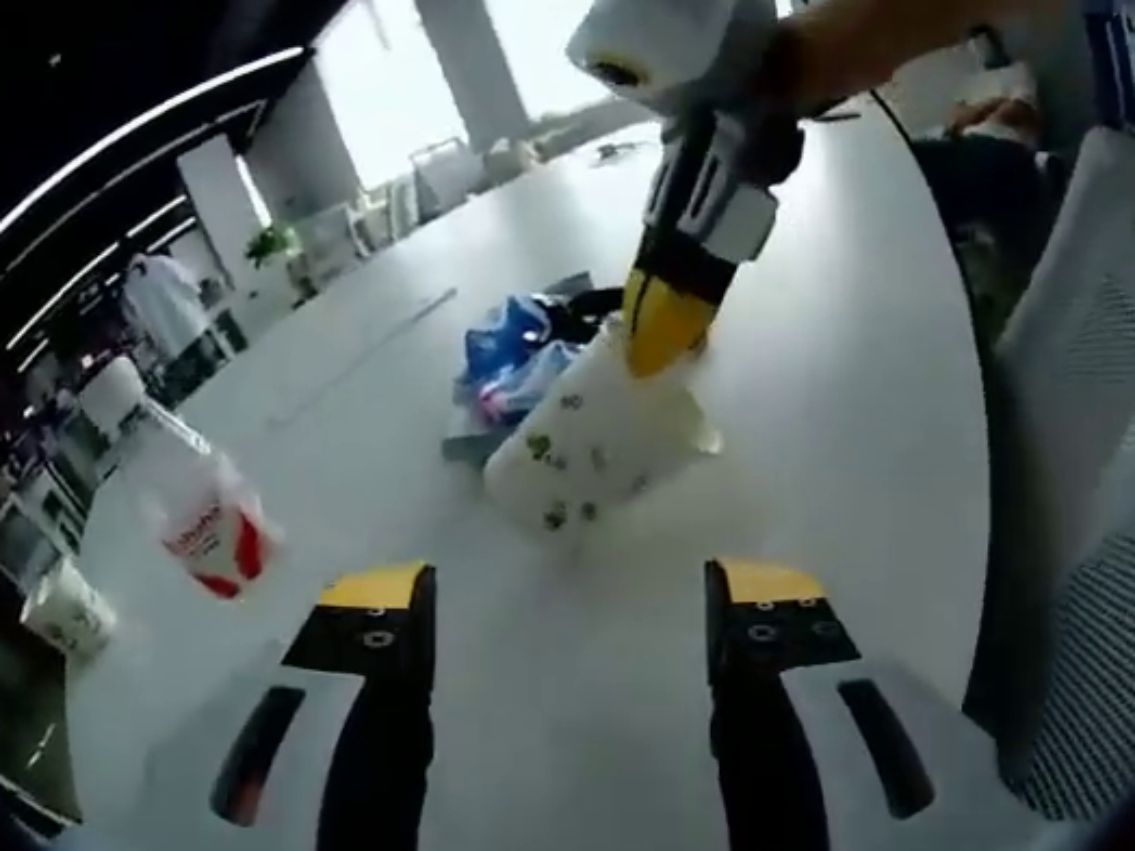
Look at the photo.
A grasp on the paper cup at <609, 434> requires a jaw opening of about five centimetres.
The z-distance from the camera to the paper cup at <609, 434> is sixteen centimetres.
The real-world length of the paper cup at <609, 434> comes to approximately nine centimetres.
